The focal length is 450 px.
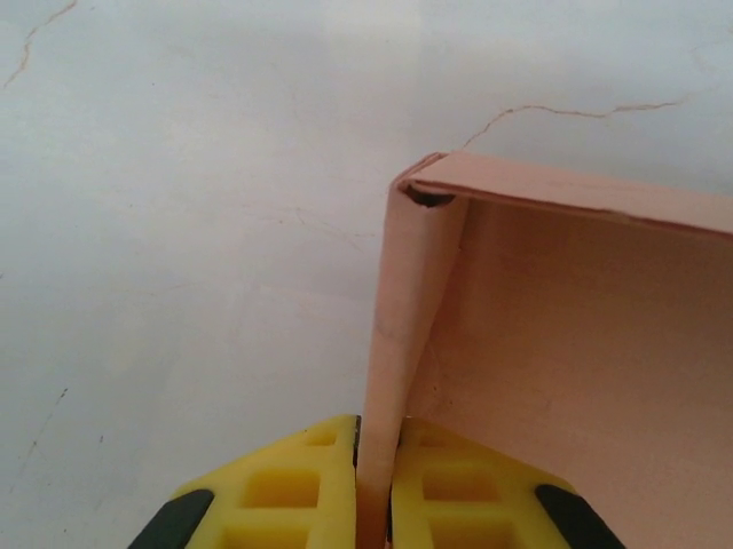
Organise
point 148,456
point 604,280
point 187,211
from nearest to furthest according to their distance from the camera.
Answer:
point 604,280 < point 148,456 < point 187,211

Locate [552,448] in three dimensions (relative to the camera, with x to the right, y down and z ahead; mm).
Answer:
(48, 45, 116)

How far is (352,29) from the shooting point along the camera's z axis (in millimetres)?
204

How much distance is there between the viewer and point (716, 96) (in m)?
0.18

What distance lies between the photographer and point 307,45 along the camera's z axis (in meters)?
0.20

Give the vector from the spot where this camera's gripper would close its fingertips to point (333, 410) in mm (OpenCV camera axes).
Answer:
(-13, 11, 59)

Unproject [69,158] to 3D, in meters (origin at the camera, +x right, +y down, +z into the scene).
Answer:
(-0.127, -0.049, 0.190)

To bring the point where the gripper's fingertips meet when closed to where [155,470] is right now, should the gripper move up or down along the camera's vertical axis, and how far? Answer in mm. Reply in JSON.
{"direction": "down", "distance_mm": 31}

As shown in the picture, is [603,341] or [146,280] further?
[146,280]

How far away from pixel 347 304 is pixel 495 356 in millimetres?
63

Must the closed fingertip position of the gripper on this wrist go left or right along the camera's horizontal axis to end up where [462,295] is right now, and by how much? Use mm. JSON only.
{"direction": "right", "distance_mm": 23}

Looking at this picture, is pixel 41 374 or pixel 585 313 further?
pixel 41 374

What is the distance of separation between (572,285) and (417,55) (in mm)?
134

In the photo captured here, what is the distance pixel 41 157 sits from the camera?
0.625 ft

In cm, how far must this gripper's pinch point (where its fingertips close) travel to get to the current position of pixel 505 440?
4.3

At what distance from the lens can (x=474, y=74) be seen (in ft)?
0.63

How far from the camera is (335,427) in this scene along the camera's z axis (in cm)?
8.5

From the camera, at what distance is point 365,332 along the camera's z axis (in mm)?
160

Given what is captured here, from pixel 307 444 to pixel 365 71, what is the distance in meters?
0.17

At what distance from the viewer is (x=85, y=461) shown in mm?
151

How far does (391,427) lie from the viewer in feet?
0.22

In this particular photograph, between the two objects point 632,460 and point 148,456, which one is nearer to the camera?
point 632,460

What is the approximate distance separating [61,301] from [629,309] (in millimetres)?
190

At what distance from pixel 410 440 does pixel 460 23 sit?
192mm

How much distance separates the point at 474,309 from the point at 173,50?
0.606ft

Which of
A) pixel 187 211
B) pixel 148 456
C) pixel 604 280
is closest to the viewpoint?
pixel 604 280

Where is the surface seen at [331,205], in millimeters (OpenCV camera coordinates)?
(-14, -27, 176)
